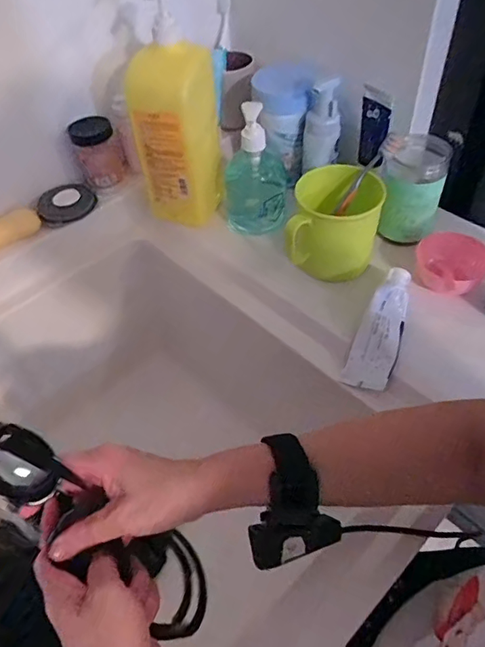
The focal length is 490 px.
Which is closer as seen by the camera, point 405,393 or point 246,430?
point 405,393

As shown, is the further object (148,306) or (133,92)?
(148,306)

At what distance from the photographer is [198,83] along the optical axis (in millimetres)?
560

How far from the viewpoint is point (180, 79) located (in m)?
0.54

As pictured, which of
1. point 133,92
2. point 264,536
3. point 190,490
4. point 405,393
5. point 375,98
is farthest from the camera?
point 375,98

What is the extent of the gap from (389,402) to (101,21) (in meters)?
0.60

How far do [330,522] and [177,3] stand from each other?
2.248 feet

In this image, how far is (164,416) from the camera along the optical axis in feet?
2.58

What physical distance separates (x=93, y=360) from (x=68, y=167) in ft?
0.92

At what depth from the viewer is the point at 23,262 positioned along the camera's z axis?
0.68 m

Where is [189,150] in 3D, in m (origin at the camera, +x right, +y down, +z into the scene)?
(-0.067, -0.217, 0.615)

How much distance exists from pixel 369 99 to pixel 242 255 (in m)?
0.25

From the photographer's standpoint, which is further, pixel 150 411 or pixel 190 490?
pixel 150 411

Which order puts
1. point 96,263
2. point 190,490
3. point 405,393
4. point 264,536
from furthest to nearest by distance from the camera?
point 96,263, point 405,393, point 264,536, point 190,490

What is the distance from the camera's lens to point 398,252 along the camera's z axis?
2.093 ft

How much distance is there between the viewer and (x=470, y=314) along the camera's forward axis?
0.58m

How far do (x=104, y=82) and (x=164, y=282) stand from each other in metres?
0.29

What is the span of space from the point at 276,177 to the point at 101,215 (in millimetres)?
249

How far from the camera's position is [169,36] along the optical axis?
0.56 metres

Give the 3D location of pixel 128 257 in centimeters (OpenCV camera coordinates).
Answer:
(-16.3, -9.4, 70.2)

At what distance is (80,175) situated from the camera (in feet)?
2.26

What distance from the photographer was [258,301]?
0.62 m

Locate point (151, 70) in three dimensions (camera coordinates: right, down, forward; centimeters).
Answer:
(-10.0, -27.9, 54.0)
